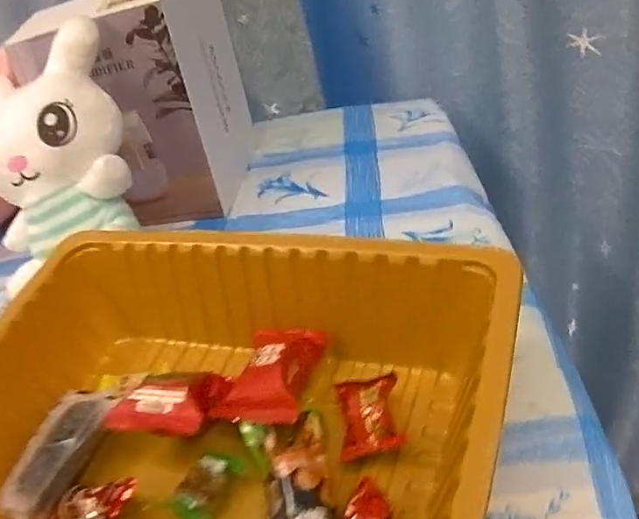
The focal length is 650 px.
Input: I'm checking: pixel 89,423 further than 10 centimetres from the camera?
Output: Yes.
Input: How far from the camera would you say pixel 173,192 is?
Output: 50.7 centimetres.
Input: Is pixel 92,64 more distant from the camera than 20 centimetres?
Output: Yes.
Input: What's the camera's distance to pixel 441,360?
Output: 33.6 centimetres.
Input: Can you tell if pixel 565,24 is closer to the camera than pixel 428,95?
Output: Yes.
